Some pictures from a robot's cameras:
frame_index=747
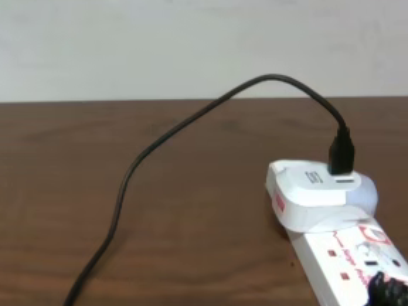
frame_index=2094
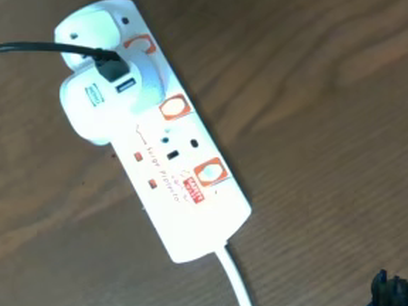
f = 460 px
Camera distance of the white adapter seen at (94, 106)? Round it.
30 cm

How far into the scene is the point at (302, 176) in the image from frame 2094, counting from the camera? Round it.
35 cm

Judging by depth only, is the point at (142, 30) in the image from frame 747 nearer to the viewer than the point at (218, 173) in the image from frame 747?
no

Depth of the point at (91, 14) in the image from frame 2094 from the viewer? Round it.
34 cm

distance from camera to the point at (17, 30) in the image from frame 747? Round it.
55 cm

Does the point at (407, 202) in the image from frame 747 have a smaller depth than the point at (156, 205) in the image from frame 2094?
no

